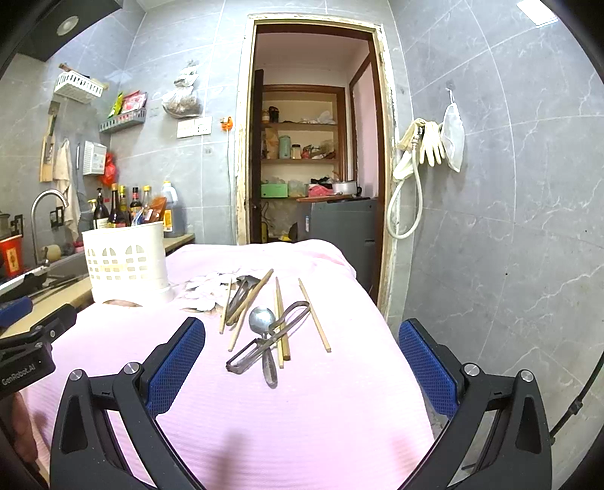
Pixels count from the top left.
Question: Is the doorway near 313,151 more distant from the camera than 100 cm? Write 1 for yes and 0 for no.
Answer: 1

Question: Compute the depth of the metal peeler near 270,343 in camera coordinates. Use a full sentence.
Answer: From the viewpoint of this photo, the metal peeler near 270,343 is 23.4 cm away.

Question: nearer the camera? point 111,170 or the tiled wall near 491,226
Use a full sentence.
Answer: Of point 111,170 and the tiled wall near 491,226, the camera is closer to the tiled wall near 491,226.

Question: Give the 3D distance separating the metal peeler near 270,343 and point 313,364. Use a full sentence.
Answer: The straight-line distance between the metal peeler near 270,343 and point 313,364 is 5.4 cm.

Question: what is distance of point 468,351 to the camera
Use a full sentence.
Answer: The camera is separated from point 468,351 by 61.6 cm.

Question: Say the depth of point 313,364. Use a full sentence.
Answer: The distance from the camera to point 313,364 is 20.6 cm.

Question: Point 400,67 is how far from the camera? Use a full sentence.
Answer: The z-distance from the camera to point 400,67 is 85.2 cm.

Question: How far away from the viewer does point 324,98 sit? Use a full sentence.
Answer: Seen from the camera, point 324,98 lies at a depth of 207.0 cm.

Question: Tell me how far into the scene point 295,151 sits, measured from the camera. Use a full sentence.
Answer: From the lens, point 295,151 is about 218.3 cm away.

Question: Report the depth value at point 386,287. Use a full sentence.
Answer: Point 386,287 is at a depth of 115.5 cm.

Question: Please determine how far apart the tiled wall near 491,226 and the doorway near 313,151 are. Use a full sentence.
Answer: The tiled wall near 491,226 and the doorway near 313,151 are 195.6 cm apart.

